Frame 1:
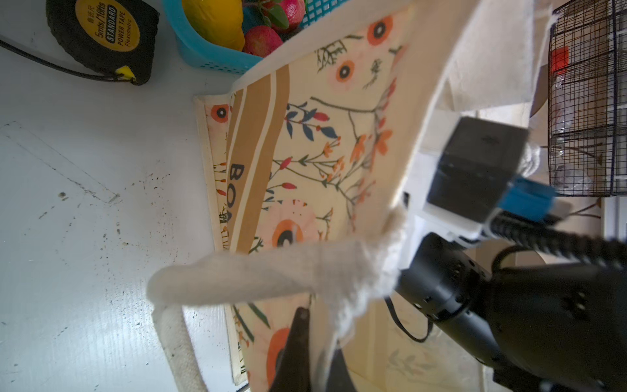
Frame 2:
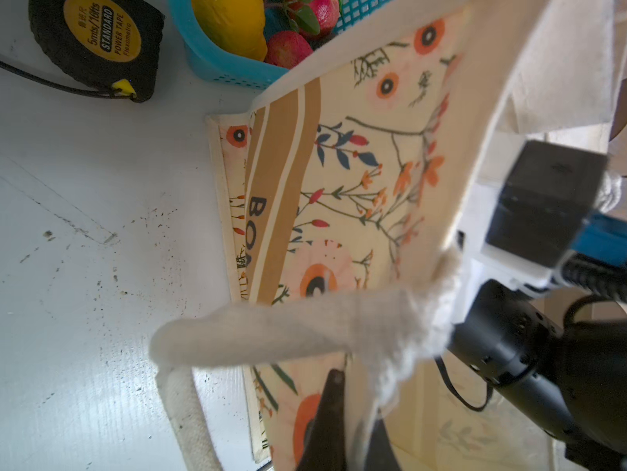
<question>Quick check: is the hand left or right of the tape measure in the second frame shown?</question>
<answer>right</answer>
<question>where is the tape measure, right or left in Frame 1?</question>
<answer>left</answer>
